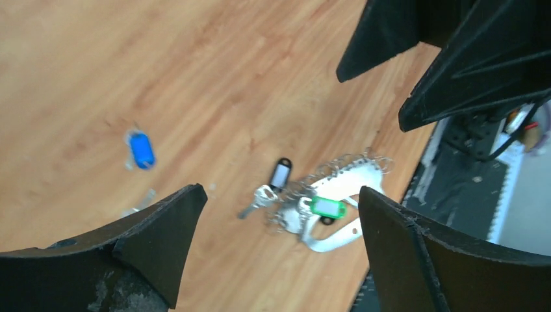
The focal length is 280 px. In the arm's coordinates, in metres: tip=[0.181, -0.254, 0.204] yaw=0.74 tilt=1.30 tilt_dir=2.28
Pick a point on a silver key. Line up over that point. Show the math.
Silver key: pixel (264, 195)
Spot straight below the gripper: (259, 239)
Offset right in the image ~ 0.004 m
Offset up in the image ~ 0.052 m
Image right, in the arm's axes = (cos(yaw), sin(yaw)) = (cos(0.74), sin(0.74)) = (0.738, 0.674)
Image up, in the arm's axes = (-sin(yaw), cos(yaw)) = (-0.674, 0.738)
Move = offset right * image right + offset up * image up = 0.004 * (0.738, 0.674) + 0.052 * (-0.674, 0.738) = (-0.032, 0.041) m
Target = tip + move = (0.181, -0.254) + (-0.032, 0.041) = (0.149, -0.213) m
Distance to move = sqrt((-0.032)**2 + 0.041**2) = 0.052 m
Already lined up (within 0.02 m)? 0.052 >= 0.02, so no
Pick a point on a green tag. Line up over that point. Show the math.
Green tag: pixel (329, 208)
Spot straight below the gripper: (259, 239)
Offset right in the image ~ 0.084 m
Offset up in the image ~ 0.037 m
Image right, in the arm's axes = (cos(yaw), sin(yaw)) = (cos(0.74), sin(0.74)) = (0.738, 0.674)
Image up, in the arm's axes = (-sin(yaw), cos(yaw)) = (-0.674, 0.738)
Move = offset right * image right + offset up * image up = 0.084 * (0.738, 0.674) + 0.037 * (-0.674, 0.738) = (0.037, 0.084) m
Target = tip + move = (0.181, -0.254) + (0.037, 0.084) = (0.218, -0.170) m
Distance to move = sqrt(0.037**2 + 0.084**2) = 0.092 m
Already lined up (within 0.02 m)? 0.092 >= 0.02, so no
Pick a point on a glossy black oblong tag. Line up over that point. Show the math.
Glossy black oblong tag: pixel (284, 166)
Spot straight below the gripper: (259, 239)
Offset right in the image ~ 0.028 m
Offset up in the image ~ 0.091 m
Image right, in the arm's axes = (cos(yaw), sin(yaw)) = (cos(0.74), sin(0.74)) = (0.738, 0.674)
Image up, in the arm's axes = (-sin(yaw), cos(yaw)) = (-0.674, 0.738)
Move = offset right * image right + offset up * image up = 0.028 * (0.738, 0.674) + 0.091 * (-0.674, 0.738) = (-0.041, 0.086) m
Target = tip + move = (0.181, -0.254) + (-0.041, 0.086) = (0.140, -0.168) m
Distance to move = sqrt((-0.041)**2 + 0.086**2) = 0.095 m
Already lined up (within 0.02 m)? 0.095 >= 0.02, so no
